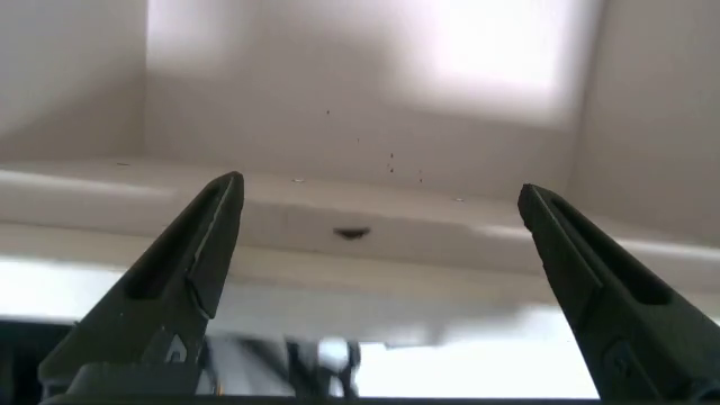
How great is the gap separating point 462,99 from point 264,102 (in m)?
0.15

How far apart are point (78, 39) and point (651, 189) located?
1.133ft

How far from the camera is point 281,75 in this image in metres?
0.28

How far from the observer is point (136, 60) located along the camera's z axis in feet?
0.82

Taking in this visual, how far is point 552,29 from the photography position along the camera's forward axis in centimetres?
28.2

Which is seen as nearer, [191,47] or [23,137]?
[23,137]

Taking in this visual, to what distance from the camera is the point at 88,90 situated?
0.21m

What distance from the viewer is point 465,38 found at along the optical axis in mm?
281

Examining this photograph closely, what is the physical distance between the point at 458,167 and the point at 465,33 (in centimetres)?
10.3

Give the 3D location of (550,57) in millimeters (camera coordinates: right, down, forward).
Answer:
(152, -113, 286)

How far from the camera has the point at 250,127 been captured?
10.96 inches

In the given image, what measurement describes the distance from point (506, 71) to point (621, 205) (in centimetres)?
12.9

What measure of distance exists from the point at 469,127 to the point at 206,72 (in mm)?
205

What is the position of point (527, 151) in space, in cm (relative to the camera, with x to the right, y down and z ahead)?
(13.9, -4.1, 29.8)

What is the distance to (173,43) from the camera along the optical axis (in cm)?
26.1

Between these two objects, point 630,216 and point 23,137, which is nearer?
point 23,137

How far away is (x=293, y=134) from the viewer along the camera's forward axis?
0.926 feet

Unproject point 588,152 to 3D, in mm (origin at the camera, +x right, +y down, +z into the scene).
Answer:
(179, -38, 281)

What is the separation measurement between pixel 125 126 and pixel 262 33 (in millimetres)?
116

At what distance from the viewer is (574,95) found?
0.957ft
